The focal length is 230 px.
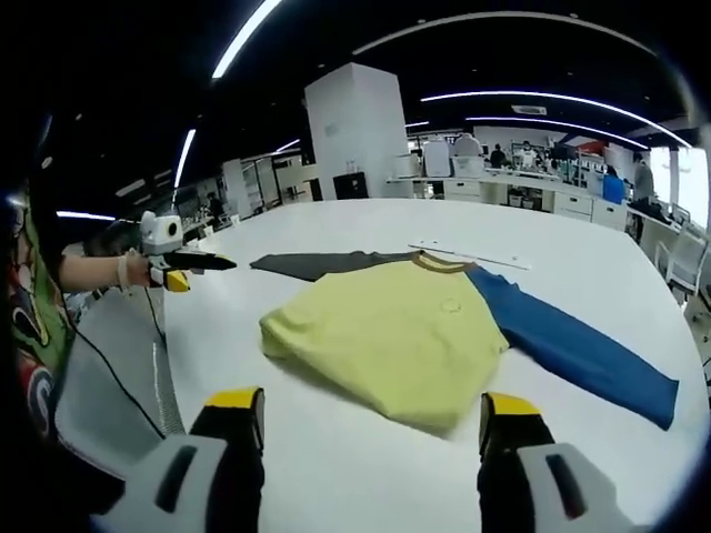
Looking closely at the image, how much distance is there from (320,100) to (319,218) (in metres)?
2.816

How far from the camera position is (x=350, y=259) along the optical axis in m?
0.538

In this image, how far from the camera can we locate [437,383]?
0.704ft

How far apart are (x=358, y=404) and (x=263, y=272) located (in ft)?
1.496

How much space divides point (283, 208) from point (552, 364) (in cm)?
189.1

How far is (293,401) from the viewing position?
22.2cm

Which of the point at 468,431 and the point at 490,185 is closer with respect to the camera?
the point at 468,431

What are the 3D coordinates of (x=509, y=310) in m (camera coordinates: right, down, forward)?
(0.202, 0.039, 0.293)

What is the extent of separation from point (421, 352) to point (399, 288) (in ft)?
0.495

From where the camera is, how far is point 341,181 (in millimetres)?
2733

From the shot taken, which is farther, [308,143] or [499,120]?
[499,120]

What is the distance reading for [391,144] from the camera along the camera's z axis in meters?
2.827

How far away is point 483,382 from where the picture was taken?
0.672 ft

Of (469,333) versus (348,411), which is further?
(469,333)

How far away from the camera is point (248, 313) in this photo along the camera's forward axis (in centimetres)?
39.4

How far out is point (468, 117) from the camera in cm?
457.6

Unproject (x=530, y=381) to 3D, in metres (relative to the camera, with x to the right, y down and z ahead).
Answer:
(0.172, 0.104, 0.191)

